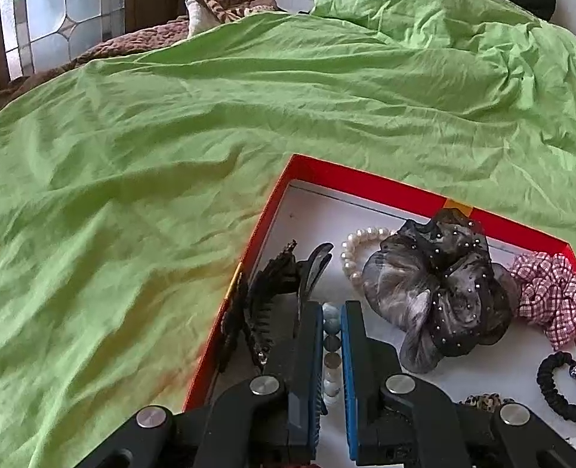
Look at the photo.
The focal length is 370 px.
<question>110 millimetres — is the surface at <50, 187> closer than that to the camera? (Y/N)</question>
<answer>N.</answer>
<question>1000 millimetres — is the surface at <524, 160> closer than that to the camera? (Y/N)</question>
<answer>Y.</answer>
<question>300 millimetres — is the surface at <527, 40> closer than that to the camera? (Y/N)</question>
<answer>N.</answer>
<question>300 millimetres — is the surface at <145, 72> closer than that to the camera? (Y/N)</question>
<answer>N.</answer>
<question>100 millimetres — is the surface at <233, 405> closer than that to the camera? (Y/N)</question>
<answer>Y.</answer>
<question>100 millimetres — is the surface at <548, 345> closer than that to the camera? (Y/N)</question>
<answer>N.</answer>
